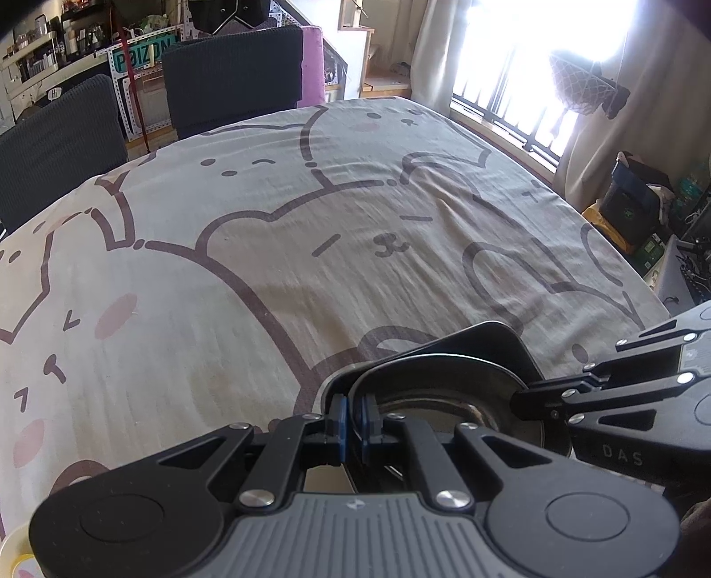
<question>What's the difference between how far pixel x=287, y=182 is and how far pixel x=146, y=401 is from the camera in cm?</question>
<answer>14.1 centimeters.</answer>
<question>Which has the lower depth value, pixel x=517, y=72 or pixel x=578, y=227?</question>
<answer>Pixel x=578, y=227.</answer>
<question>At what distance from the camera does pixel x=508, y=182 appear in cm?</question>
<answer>40.0 centimeters.</answer>
